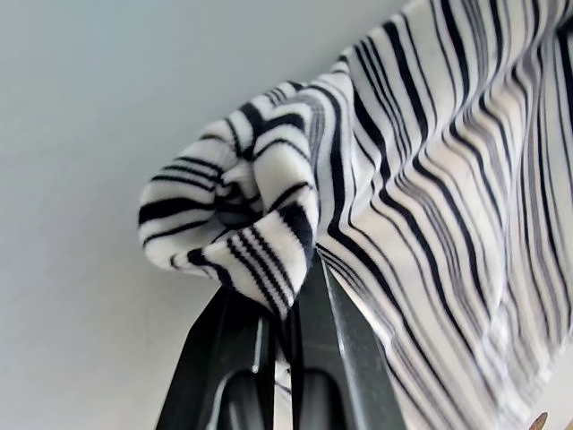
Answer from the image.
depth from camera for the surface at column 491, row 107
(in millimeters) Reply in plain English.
Along the camera's viewing axis, the surface at column 491, row 107 is 117 mm out.

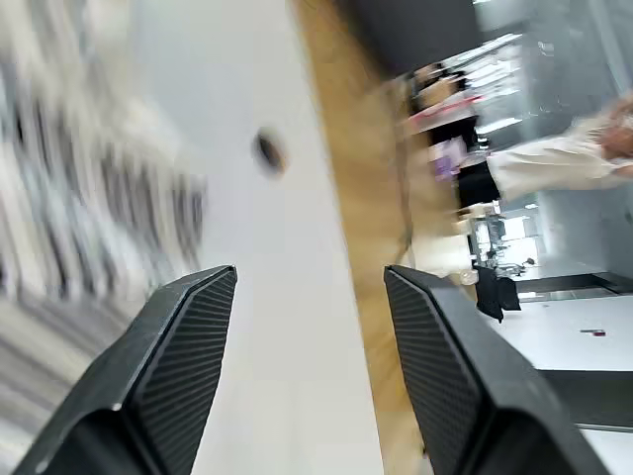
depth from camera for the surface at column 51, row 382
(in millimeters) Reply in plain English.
Along the camera's viewing axis, the surface at column 51, row 382 is 130 mm out.

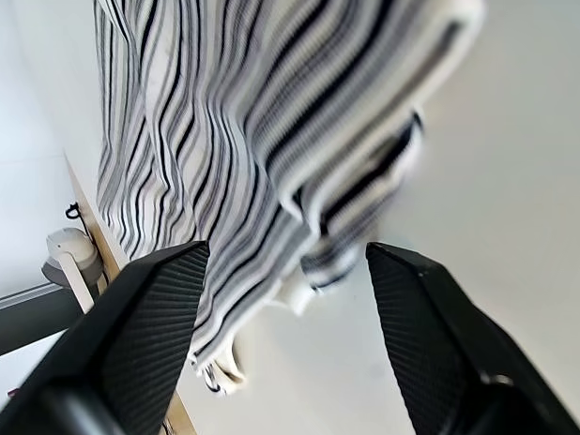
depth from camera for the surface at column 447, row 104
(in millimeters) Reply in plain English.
Along the camera's viewing axis, the surface at column 447, row 104 is 72 mm out.

